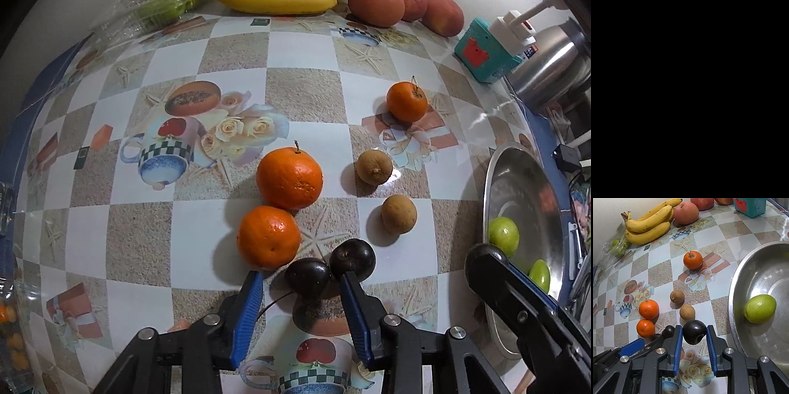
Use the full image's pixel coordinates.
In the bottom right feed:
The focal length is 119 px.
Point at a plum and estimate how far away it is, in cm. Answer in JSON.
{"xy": [693, 333], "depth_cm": 11.3}
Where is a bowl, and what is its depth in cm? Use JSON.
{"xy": [780, 244], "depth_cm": 14.9}
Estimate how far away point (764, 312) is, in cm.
13.2
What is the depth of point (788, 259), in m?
0.158
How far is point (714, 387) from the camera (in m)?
0.145
